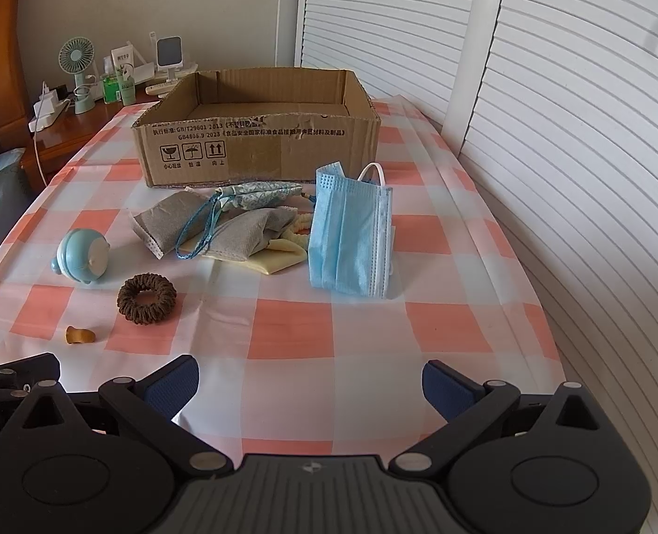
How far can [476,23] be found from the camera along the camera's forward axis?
38.2cm

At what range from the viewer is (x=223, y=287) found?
261 millimetres

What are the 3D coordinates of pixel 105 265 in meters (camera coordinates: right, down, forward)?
(-0.190, -0.003, 0.253)

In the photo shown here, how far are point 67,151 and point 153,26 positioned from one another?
0.522 metres

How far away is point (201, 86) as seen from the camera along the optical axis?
0.484 metres

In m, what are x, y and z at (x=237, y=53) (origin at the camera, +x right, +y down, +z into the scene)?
(-0.294, -0.710, 0.965)

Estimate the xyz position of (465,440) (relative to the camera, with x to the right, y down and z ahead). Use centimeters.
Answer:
(2.8, 3.5, 6.1)

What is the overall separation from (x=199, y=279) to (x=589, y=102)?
0.457 m

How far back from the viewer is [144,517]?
0.120 feet

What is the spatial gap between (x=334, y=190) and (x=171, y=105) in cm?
30.1

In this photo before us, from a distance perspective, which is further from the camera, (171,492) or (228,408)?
(228,408)

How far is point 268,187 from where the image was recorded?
11.95 inches

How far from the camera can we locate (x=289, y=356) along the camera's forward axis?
0.223m

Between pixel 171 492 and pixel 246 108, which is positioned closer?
pixel 171 492

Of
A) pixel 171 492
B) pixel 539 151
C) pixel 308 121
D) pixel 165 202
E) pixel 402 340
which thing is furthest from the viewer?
pixel 539 151

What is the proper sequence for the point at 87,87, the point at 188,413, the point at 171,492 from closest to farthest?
the point at 171,492 → the point at 188,413 → the point at 87,87

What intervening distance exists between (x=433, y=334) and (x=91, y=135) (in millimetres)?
754

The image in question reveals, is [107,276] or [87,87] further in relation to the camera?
[87,87]

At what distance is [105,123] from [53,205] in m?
0.425

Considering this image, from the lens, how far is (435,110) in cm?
58.2

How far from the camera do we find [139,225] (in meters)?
0.272

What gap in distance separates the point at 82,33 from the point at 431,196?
3.522ft

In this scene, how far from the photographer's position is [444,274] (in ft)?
0.951
